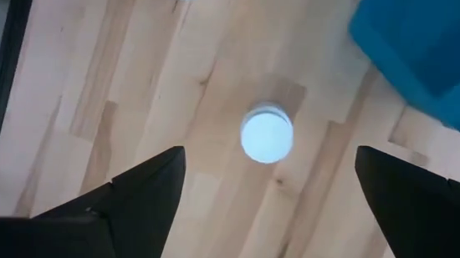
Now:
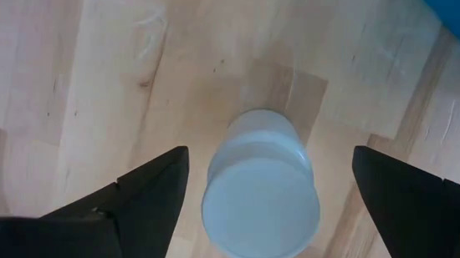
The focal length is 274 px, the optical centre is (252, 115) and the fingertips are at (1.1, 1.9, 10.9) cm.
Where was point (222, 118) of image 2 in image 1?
[245, 105]
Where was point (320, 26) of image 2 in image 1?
[304, 57]
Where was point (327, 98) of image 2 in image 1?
[307, 98]
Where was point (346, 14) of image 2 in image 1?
[318, 53]
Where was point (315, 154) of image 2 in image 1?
[297, 129]
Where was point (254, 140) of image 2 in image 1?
[266, 110]
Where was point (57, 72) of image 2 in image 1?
[152, 73]
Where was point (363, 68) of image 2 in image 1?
[327, 83]
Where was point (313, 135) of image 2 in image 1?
[297, 118]
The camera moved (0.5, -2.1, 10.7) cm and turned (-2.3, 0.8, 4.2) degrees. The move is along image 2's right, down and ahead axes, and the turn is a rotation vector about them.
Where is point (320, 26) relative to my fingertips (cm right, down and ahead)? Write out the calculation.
Match in image 1: (304, 57)
Lens distortion: small
With the camera's turn undone = (304, 57) rotated by (2.3, -0.8, -4.2) degrees = (296, 42)
Disparity in x = 296 − 320 = -24 px
Pixels from centre = 296 − 252 = 44 px
Depth = (focal length × move right − pixels from centre × move ahead) ÷ disparity = (274 × 0.5 − 44 × 10.7) ÷ (-24) = (137 − 470.8) ÷ (-24) = -333.8 ÷ (-24) = 13.9 cm
Right of the camera = (x − centre x) × depth ÷ focal length = (320 − 252) × 13.9 ÷ 274 = 3.4 cm
Down from the camera = (y − centre y) × depth ÷ focal length = (26 − 115) × 13.9 ÷ 274 = -4.5 cm
Offset = (right, down, depth) − fingertips = (3.4, -4.5, 13.9) − (1.1, 1.9, 10.9) = (2.3, -6.4, 3.0) cm
Is that point where the fingertips would close? no
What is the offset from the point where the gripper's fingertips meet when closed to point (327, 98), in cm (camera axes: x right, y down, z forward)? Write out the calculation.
Match in image 1: (307, 98)
Lens distortion: small
With the camera's turn undone = (307, 98) rotated by (2.3, -0.8, -4.2) degrees = (301, 83)
Disparity in x = 301 − 327 = -26 px
Pixels from centre = 301 − 252 = 49 px
Depth = (focal length × move right − pixels from centre × move ahead) ÷ disparity = (274 × 0.5 − 49 × 10.7) ÷ (-26) = (137 − 524.3) ÷ (-26) = -387.3 ÷ (-26) = 14.9 cm
Right of the camera = (x − centre x) × depth ÷ focal length = (327 − 252) × 14.9 ÷ 274 = 4.1 cm
Down from the camera = (y − centre y) × depth ÷ focal length = (98 − 115) × 14.9 ÷ 274 = -0.9 cm
Offset = (right, down, depth) − fingertips = (4.1, -0.9, 14.9) − (1.1, 1.9, 10.9) = (3.0, -2.8, 4.0) cm
Is that point where the fingertips would close? no
